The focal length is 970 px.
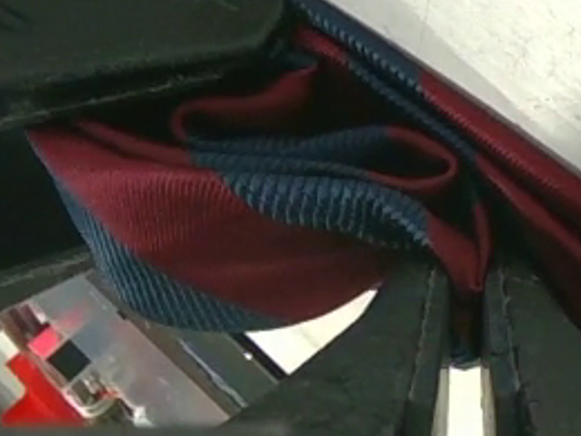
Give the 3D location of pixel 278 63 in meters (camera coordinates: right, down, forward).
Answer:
(-0.001, -0.023, 0.145)

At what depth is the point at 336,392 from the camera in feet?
0.290

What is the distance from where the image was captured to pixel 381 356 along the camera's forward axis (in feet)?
0.320

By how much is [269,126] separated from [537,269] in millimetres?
44

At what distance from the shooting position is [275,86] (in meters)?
0.145

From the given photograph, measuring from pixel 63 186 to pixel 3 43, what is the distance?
0.068 ft

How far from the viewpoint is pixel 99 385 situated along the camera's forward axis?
0.908 m

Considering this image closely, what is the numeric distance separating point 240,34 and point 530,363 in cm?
6.8

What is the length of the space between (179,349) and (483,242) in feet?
1.130

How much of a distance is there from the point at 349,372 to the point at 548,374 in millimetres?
19

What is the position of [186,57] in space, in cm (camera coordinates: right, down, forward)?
(-1.4, -2.2, 13.7)

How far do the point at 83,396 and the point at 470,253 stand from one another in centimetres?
82.8

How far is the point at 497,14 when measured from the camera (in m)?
0.113

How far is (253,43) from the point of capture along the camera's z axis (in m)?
0.138

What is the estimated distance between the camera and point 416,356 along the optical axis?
3.87 inches

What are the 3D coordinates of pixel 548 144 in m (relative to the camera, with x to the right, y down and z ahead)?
(0.034, -0.010, 0.125)

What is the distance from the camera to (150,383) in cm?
65.5

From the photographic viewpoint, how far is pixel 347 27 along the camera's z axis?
0.457ft
